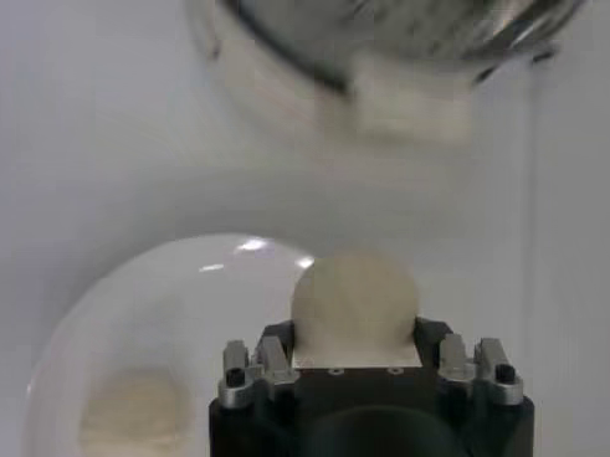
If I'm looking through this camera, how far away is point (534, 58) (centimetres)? Roughly 51.7 centimetres.
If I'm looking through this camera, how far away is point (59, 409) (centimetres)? Roughly 35.2 centimetres.
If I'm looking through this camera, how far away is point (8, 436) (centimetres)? Roughly 34.9 centimetres.
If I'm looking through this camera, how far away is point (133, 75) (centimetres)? Roughly 39.1 centimetres.
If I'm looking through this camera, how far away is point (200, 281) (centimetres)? Roughly 38.8 centimetres.
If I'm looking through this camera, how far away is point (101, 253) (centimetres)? Roughly 37.5 centimetres.
